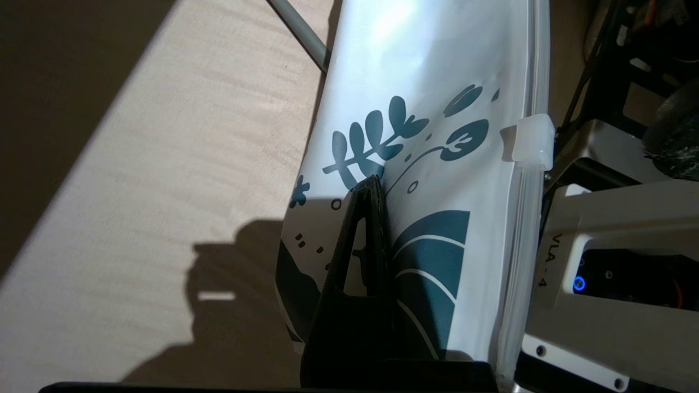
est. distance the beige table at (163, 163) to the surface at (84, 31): 8.4 centimetres
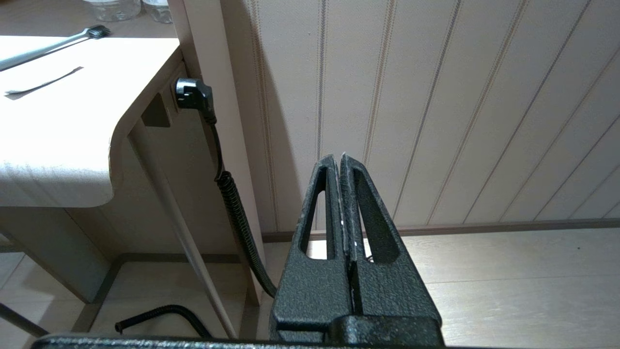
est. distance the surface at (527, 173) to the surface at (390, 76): 56.3 centimetres
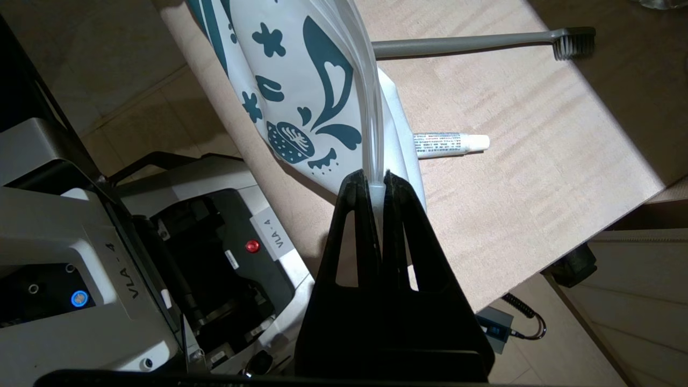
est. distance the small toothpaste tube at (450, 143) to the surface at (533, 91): 7.0 centimetres
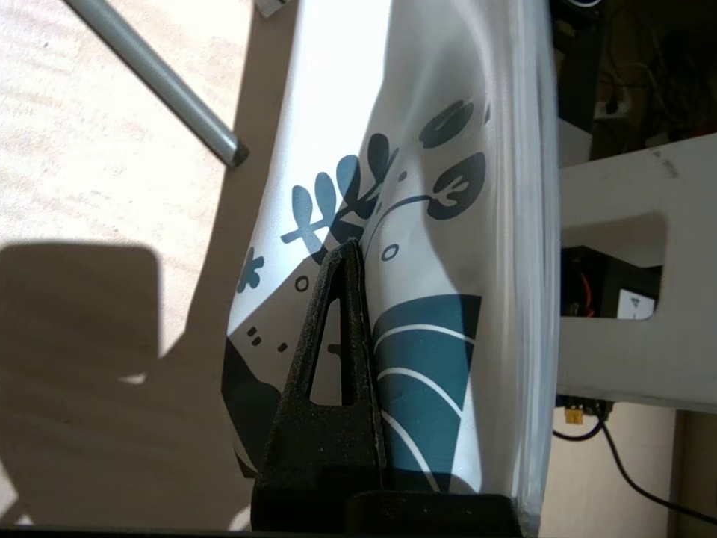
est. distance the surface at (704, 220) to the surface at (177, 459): 27.1 centimetres
